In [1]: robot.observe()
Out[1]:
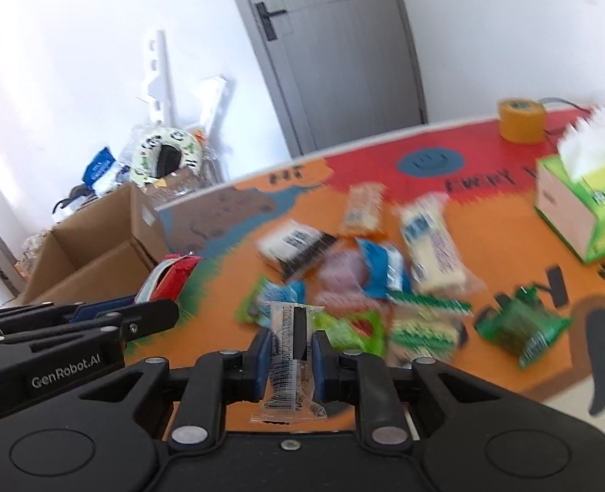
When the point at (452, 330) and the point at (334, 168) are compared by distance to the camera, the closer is the point at (452, 330).
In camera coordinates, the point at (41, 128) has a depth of 1.652 m.
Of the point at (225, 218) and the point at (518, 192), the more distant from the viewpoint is the point at (225, 218).
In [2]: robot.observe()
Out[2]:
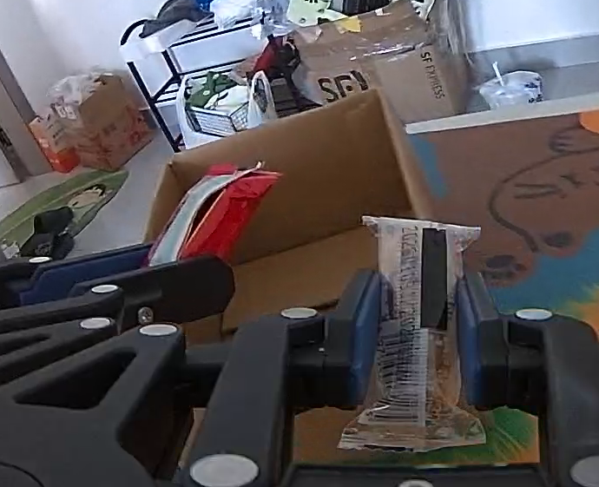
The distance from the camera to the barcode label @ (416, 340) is 0.131 m.
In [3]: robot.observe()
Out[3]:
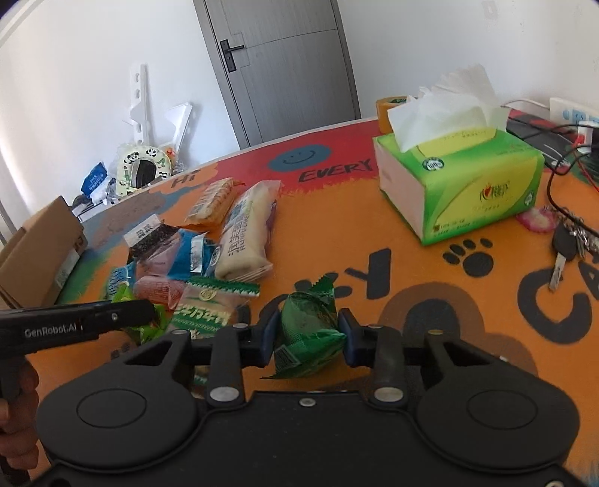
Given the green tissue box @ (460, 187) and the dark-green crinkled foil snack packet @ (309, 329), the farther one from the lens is the green tissue box.
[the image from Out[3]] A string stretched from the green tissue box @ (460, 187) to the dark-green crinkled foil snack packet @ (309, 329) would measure 0.138 m.
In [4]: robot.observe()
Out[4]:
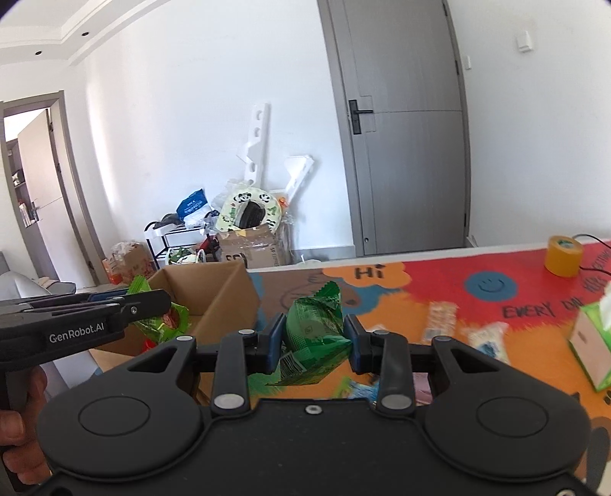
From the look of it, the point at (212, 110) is 1.725 m from the camera.
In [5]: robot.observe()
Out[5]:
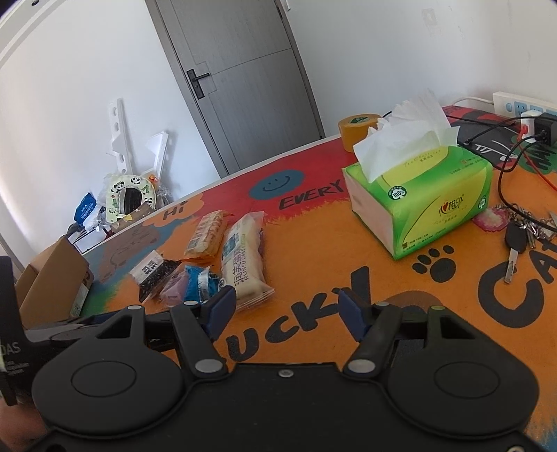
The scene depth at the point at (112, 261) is 0.408 m.
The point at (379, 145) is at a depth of 0.213 m.
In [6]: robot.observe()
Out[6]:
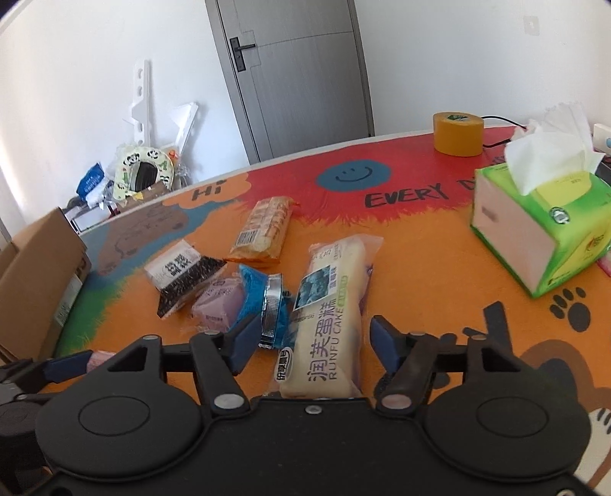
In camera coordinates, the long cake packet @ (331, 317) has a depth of 0.133 m.
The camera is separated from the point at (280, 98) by 1.555 m.
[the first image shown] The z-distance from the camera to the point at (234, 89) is 1.712 m.
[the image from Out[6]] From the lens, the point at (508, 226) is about 0.169 m away.
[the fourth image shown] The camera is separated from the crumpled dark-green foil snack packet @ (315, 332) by 0.119 m.
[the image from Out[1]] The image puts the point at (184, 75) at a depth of 1.630 m.
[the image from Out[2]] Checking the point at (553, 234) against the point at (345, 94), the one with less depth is the point at (553, 234).
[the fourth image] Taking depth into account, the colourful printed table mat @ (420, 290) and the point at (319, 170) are 1.531 m apart.
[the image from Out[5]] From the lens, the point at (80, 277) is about 0.326 m away.
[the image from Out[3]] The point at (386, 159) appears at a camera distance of 0.220 m.
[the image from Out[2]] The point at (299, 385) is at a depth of 0.098 m.
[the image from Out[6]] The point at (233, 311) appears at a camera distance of 0.177 m.
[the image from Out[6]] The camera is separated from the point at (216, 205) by 0.354 m.
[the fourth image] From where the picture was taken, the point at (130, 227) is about 2.246 m away.
